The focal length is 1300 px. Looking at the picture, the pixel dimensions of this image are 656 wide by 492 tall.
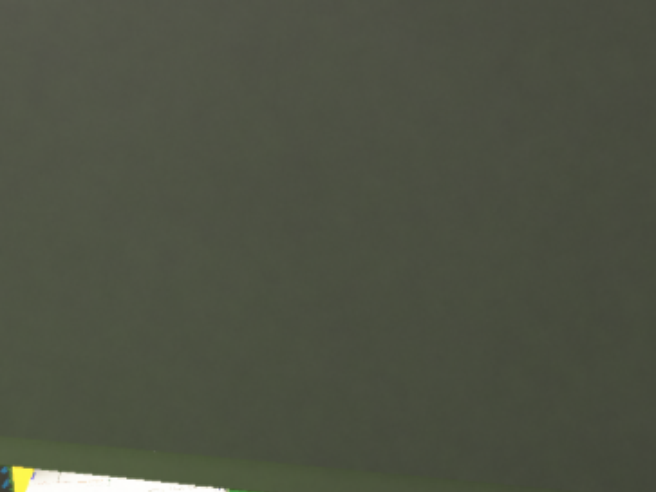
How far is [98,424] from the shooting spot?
1.411ft

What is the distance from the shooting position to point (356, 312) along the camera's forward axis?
392mm

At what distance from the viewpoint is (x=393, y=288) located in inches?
15.24

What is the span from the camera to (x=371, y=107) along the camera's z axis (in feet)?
1.235

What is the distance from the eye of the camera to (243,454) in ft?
1.364

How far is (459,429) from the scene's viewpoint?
0.391 meters

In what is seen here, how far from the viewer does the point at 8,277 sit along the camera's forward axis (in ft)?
1.403

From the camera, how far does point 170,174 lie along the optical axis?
0.401 metres
